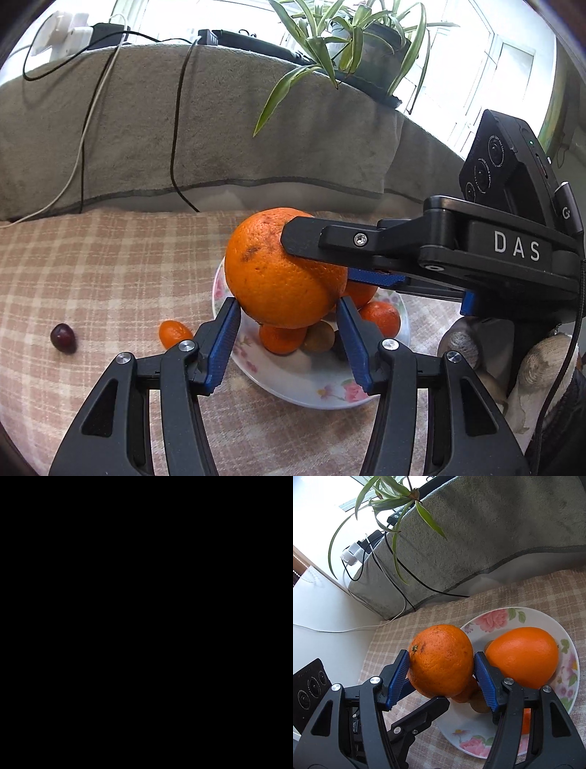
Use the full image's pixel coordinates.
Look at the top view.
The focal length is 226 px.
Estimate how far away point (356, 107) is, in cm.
25.1
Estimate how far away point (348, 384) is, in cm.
13.7
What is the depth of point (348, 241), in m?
0.081
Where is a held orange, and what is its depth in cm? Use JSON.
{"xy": [282, 271], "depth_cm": 10.2}
